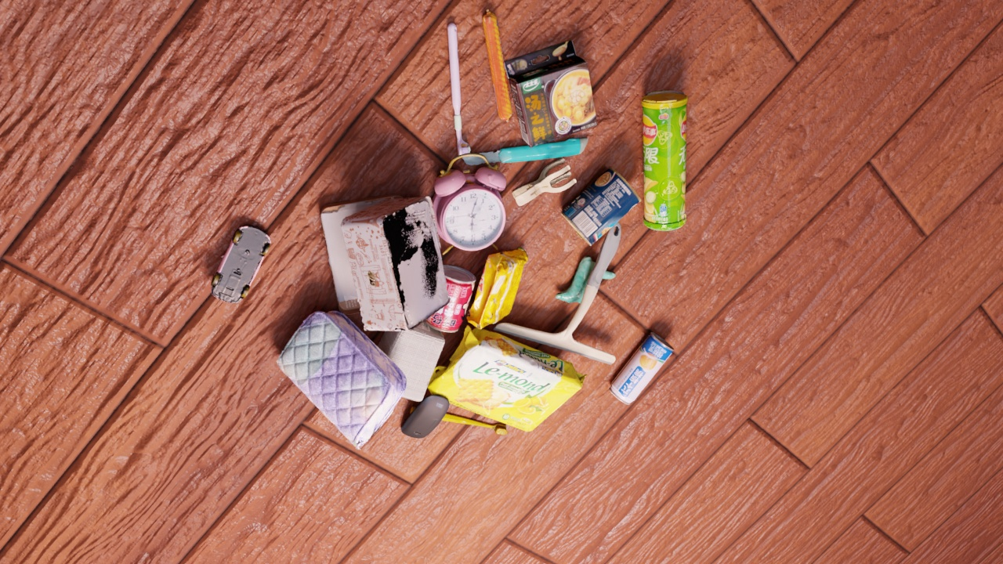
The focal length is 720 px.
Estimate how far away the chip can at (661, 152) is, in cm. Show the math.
Edge pixels: (664, 90), (664, 231)
Actual span across the line of sight ~ 22.7 cm
Span in the image = 231 - 90 = 141 px
Depth = focal length * actual span / span in the image = 720 * 22.7 / 141 = 115.9 cm
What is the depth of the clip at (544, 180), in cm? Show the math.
Edge pixels: (512, 195), (570, 166)
Actual span across the line of sight ~ 10.2 cm
Span in the image = sqrt((570 - 512)**2 + (195 - 166)**2) = 65 px
Depth = focal length * actual span / span in the image = 720 * 10.2 / 65 = 113.0 cm
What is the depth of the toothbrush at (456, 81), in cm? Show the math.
Edge pixels: (449, 23), (464, 154)
Actual span across the line of sight ~ 19.5 cm
Span in the image = sqrt((464 - 449)**2 + (154 - 23)**2) = 132 px
Depth = focal length * actual span / span in the image = 720 * 19.5 / 132 = 106.4 cm
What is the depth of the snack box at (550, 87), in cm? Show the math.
Edge pixels: (541, 49), (565, 139)
Actual span across the line of sight ~ 14.1 cm
Span in the image = sqrt((565 - 541)**2 + (139 - 49)**2) = 93 px
Depth = focal length * actual span / span in the image = 720 * 14.1 / 93 = 109.2 cm
